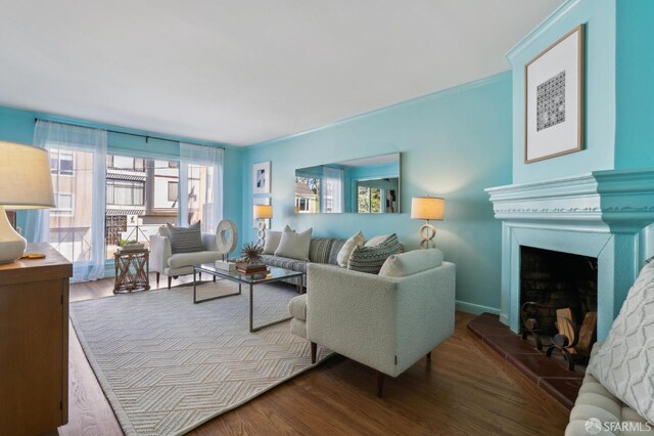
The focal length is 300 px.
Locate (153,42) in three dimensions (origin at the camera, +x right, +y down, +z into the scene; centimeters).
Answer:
(-141, -143, 248)

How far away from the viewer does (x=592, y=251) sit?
1914mm

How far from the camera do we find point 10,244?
1.37m

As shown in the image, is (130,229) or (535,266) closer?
(535,266)

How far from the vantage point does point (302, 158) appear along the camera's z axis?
5.25 m

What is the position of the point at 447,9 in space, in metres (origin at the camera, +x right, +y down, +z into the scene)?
(0.83, -1.44, 2.10)

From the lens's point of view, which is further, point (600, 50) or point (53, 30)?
point (53, 30)

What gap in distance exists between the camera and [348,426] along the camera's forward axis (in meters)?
1.56

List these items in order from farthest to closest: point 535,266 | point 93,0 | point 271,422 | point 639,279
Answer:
point 535,266, point 93,0, point 271,422, point 639,279

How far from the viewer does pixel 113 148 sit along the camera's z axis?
4988 mm

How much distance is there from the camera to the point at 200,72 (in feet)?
9.89

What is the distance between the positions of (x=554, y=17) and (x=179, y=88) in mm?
3492

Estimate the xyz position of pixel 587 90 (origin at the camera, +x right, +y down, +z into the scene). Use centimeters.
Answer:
(168, -82, 197)

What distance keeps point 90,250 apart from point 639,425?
5.97 m

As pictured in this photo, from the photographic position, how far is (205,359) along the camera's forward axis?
7.36ft

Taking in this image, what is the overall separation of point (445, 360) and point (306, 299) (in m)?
1.13

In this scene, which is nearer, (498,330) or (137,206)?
(498,330)

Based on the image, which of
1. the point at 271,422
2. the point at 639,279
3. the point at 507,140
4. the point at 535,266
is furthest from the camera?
the point at 507,140

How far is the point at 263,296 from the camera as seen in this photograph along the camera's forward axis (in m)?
3.90

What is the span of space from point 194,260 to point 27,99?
9.31ft

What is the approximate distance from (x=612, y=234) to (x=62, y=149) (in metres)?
6.30

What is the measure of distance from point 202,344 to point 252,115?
123 inches

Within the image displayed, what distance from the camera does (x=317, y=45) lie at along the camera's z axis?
2547 millimetres
